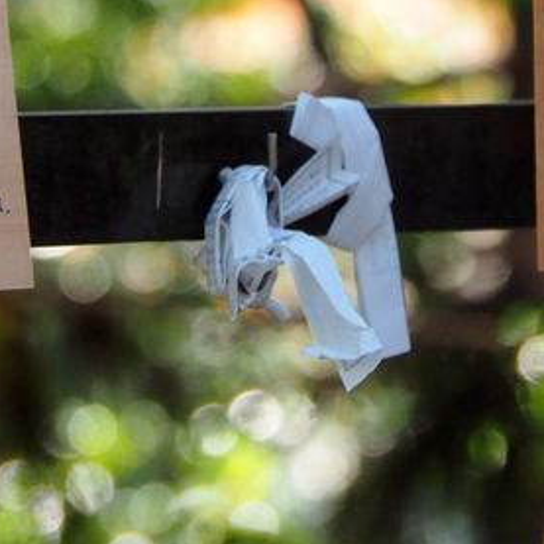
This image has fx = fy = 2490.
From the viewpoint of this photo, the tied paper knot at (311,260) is 749 millimeters away.
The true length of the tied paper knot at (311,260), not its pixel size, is 91 millimeters.
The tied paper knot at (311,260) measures 58 millimeters across.
